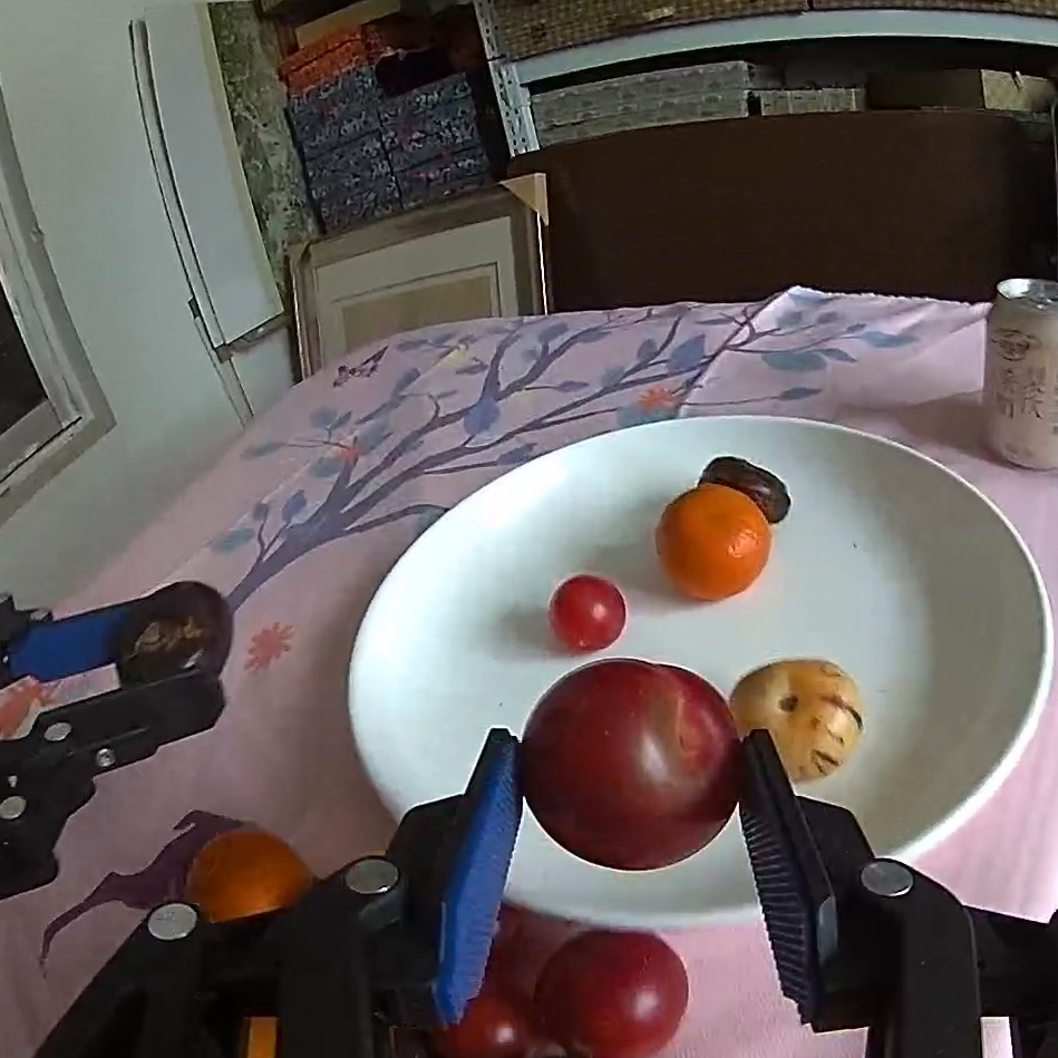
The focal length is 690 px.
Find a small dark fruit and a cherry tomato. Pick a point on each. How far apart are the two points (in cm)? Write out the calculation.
Small dark fruit: pixel (748, 487), depth ~ 28.7 cm
Cherry tomato: pixel (586, 610), depth ~ 25.1 cm
Offset across the image ~ 8.2 cm
Depth offset = 28.7 - 25.1 = 3.6 cm
Total distance = sqrt(offset across the image**2 + depth offset**2) = sqrt(8.2**2 + 3.6**2) = 9.0 cm
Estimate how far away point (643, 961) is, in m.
0.145
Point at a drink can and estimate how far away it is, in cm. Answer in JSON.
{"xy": [1041, 390], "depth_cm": 28.4}
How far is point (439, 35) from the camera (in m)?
1.196
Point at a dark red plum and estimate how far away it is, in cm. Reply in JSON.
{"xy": [634, 764], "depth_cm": 10.8}
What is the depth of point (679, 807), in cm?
10.9
